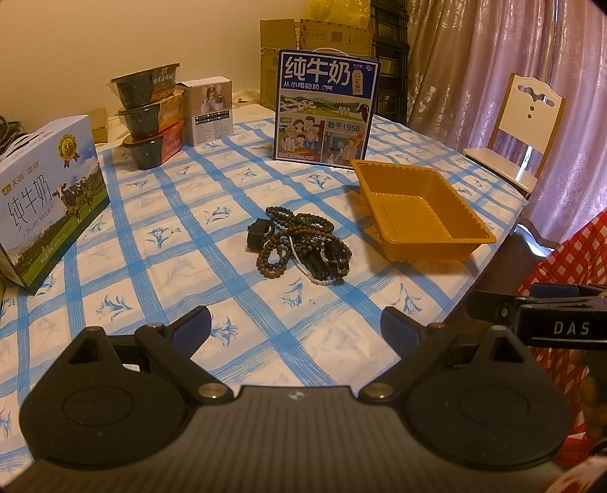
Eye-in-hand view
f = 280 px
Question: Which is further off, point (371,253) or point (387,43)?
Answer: Point (387,43), by depth.

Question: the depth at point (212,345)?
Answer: Maybe 11.9 inches.

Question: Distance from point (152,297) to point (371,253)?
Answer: Straight line: 13.4 inches.

